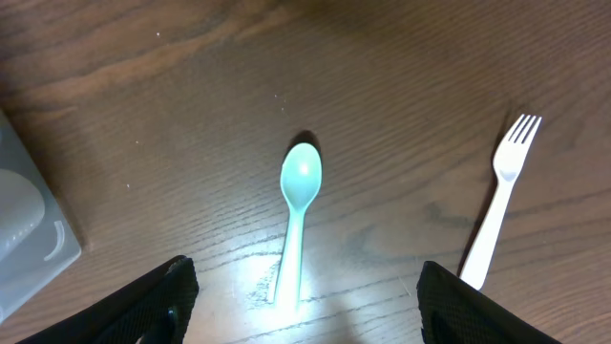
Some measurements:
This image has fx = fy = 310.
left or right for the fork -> Right.
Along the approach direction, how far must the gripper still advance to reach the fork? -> Approx. 16.2 centimeters.
